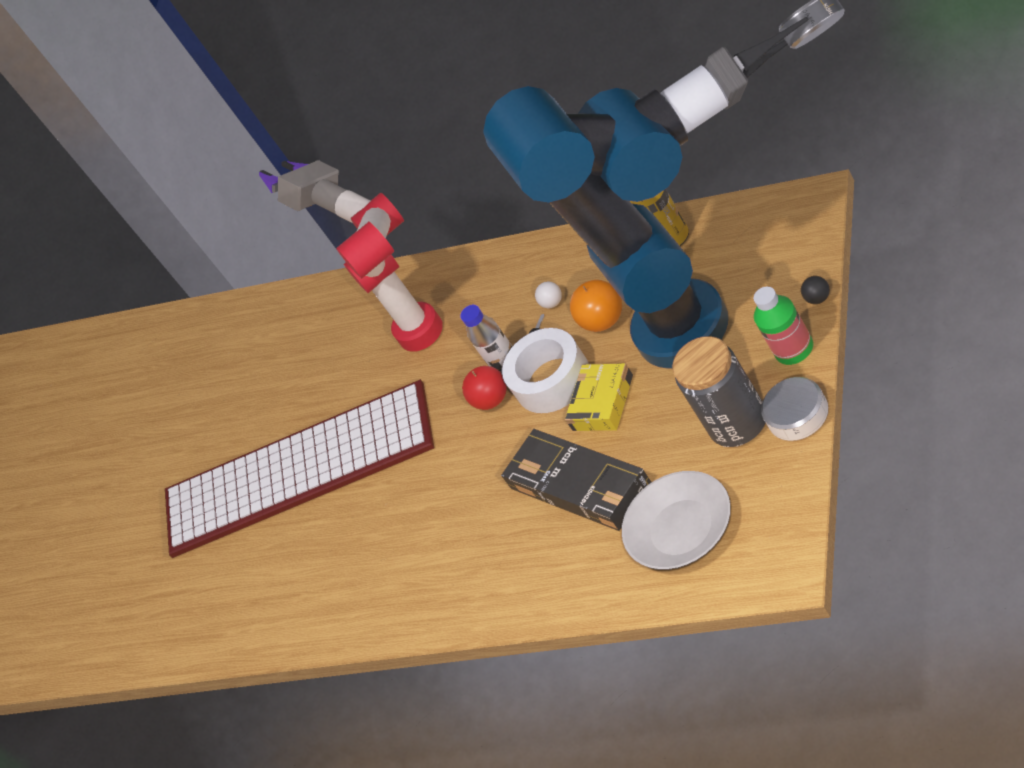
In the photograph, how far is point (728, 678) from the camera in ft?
12.837

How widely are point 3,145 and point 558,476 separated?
2.774 metres

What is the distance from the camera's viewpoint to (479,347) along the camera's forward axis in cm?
343.7

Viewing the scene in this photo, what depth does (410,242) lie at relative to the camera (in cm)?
485.8

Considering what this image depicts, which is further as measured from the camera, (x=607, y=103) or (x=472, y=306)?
(x=472, y=306)

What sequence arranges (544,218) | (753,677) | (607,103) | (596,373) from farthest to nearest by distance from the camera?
(544,218) → (753,677) → (596,373) → (607,103)

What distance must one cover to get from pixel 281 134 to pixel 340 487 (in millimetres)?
1897

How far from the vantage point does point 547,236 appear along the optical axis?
3624 millimetres

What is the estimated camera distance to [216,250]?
14.232 ft

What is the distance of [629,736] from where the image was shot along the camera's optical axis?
12.885ft

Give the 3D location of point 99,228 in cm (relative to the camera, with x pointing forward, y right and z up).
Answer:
(531.5, -91.2, 34.4)

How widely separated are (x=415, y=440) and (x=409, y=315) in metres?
0.204

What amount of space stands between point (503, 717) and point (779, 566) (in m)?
1.088

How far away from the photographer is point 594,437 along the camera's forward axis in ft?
10.981

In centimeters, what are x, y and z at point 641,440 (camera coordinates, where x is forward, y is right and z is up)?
(330.7, 17.8, -7.8)

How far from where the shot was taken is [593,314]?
3412 millimetres

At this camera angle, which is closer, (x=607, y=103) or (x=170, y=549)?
(x=607, y=103)
